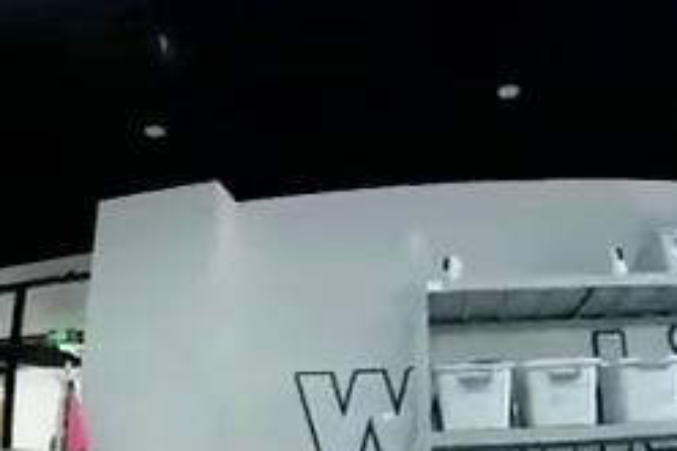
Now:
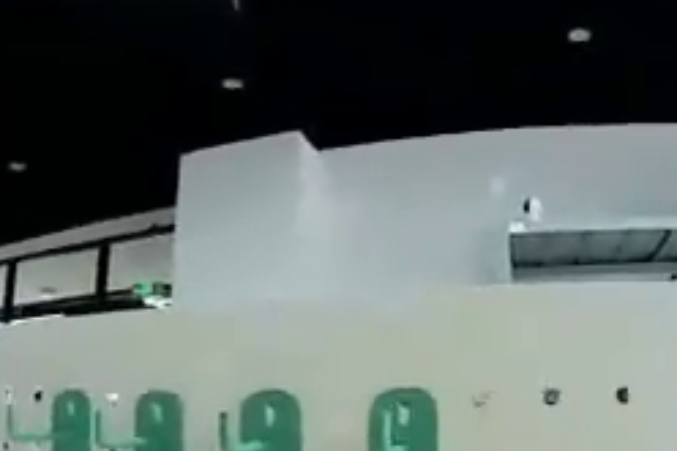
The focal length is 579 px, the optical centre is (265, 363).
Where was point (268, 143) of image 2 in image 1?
[187, 193]
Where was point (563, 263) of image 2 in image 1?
[482, 320]
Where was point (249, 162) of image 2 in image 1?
[166, 212]
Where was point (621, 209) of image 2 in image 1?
[542, 265]
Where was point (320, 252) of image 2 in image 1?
[235, 306]
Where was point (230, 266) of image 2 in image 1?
[144, 318]
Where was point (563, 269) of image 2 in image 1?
[482, 326]
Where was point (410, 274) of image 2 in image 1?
[326, 330]
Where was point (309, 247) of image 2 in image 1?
[224, 301]
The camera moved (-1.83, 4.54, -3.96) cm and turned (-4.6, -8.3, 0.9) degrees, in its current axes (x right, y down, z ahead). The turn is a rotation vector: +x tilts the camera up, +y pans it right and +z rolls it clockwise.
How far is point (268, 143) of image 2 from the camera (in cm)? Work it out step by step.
In image 1: (187, 193)
Lens distortion: too large to triangulate
Estimated depth ≈ 293.4 cm
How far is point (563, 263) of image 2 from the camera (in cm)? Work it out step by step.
In image 1: (482, 320)
Lens distortion: too large to triangulate
Estimated depth ≈ 222.3 cm
